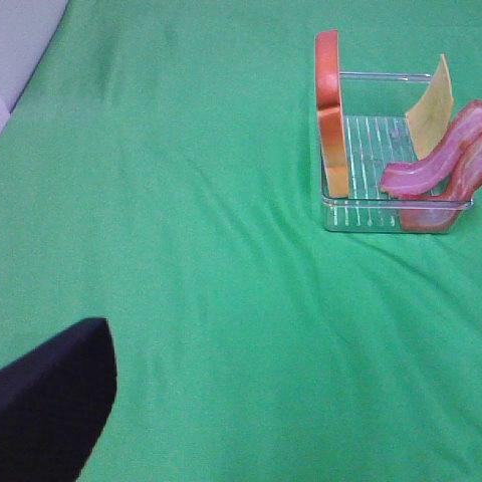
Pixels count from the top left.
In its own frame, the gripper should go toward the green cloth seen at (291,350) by 1.2 cm left and 15.9 cm down.
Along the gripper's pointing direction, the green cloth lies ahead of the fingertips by 22.1 cm.
